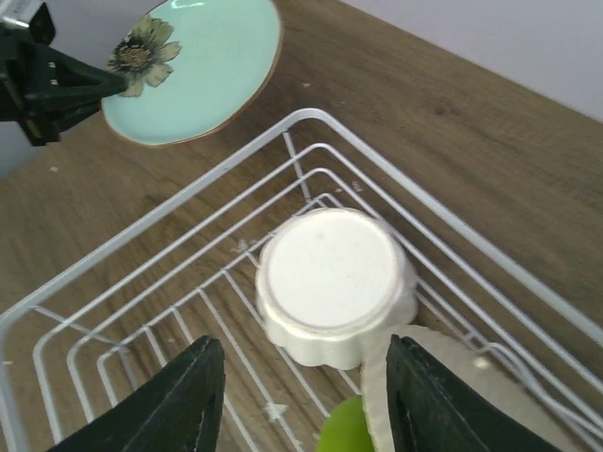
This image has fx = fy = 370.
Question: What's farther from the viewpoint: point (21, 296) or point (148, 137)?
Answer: point (21, 296)

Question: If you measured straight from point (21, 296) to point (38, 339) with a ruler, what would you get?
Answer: 6.5 cm

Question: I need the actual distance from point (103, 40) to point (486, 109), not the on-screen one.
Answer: 55.7 cm

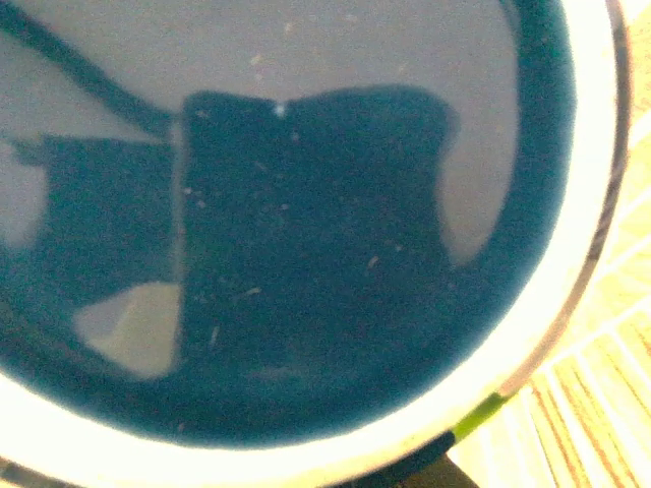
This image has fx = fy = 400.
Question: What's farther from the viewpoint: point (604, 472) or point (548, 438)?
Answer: point (548, 438)

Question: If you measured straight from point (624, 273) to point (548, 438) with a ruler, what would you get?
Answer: 15.4 cm

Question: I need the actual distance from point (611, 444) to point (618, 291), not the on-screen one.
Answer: 12.6 cm

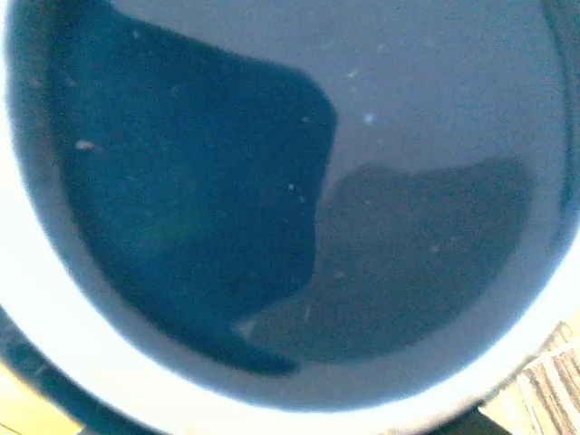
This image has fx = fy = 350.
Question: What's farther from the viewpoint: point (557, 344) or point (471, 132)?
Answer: point (557, 344)

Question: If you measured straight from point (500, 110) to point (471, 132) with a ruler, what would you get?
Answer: 0.4 cm

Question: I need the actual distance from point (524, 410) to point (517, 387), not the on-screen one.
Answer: 2.4 cm

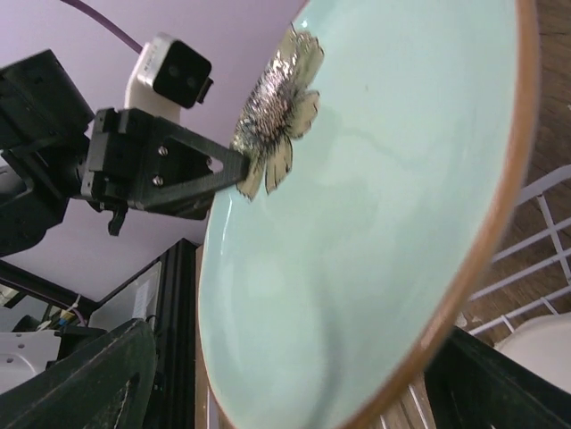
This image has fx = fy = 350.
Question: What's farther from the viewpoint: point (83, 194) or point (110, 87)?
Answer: point (110, 87)

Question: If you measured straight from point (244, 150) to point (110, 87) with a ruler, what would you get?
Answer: 40.8 cm

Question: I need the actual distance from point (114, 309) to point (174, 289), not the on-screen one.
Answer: 20.5 cm

